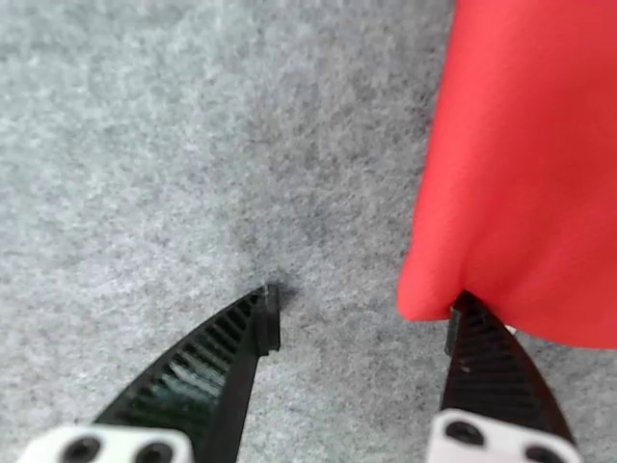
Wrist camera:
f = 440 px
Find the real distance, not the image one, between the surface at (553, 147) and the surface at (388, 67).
4.0 cm

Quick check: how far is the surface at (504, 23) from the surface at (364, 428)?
12.0 cm

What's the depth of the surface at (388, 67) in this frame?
9.8 cm

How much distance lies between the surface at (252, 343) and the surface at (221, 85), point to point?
6.2 cm

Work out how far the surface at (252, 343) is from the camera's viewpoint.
10.8 cm

